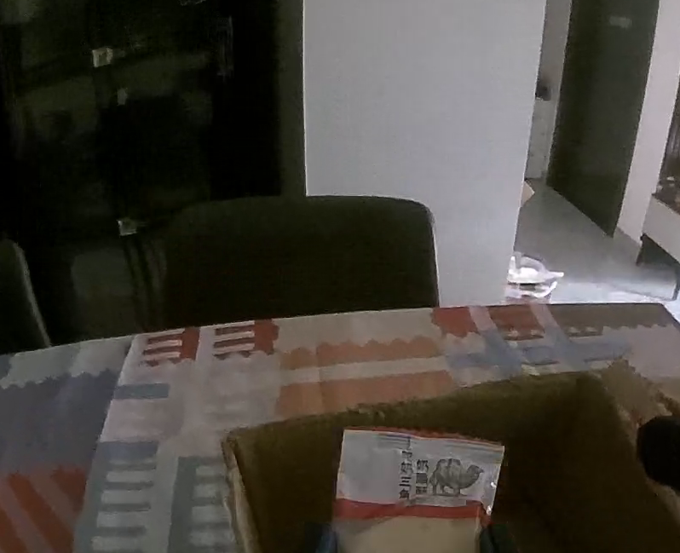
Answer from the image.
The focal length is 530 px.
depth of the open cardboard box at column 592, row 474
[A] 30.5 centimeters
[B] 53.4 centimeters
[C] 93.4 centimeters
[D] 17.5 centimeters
[A] 30.5 centimeters
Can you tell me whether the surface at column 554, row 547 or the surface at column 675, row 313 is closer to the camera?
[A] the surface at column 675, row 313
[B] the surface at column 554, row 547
[B] the surface at column 554, row 547
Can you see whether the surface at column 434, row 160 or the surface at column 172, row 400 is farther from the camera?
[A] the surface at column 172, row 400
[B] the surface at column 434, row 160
[B] the surface at column 434, row 160
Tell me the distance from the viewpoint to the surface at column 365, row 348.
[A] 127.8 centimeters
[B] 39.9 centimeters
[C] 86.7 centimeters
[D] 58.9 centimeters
[D] 58.9 centimeters
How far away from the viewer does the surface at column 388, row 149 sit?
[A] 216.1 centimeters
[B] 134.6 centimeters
[B] 134.6 centimeters
